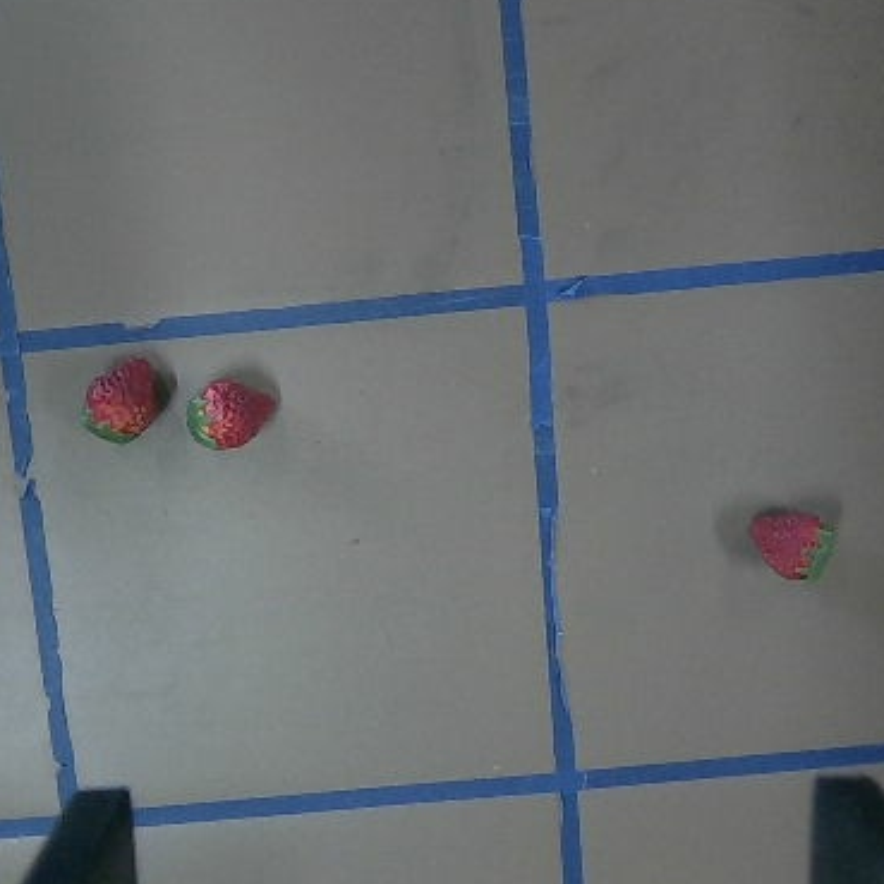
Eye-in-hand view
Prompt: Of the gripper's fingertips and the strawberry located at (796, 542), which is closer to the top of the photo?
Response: The strawberry located at (796, 542).

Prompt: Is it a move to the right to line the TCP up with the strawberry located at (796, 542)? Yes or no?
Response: Yes.

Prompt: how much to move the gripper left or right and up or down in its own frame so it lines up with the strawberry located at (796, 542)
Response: Right 170 mm, then down 37 mm.

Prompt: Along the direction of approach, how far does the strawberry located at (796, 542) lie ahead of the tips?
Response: 338 mm.

